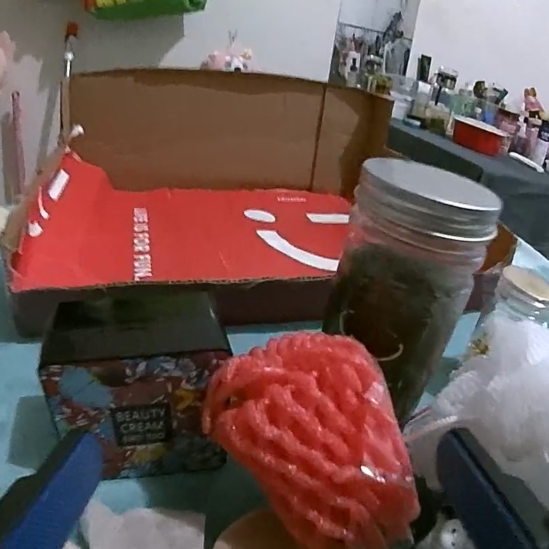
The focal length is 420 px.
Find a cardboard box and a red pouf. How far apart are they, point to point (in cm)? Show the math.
Cardboard box: at (211, 130), depth ≈ 41.6 cm
Red pouf: at (302, 408), depth ≈ 11.8 cm
Difference across the image ≈ 23.3 cm
Depth difference = 41.6 − 11.8 = 29.8 cm
Total distance = √(difference across the image² + depth difference²) = √(23.3² + 29.8²) = 37.8 cm
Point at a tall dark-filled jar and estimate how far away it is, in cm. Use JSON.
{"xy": [424, 226], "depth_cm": 13.0}
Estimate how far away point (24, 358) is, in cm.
20.7
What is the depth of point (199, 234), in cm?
35.5
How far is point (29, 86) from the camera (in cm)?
95.1
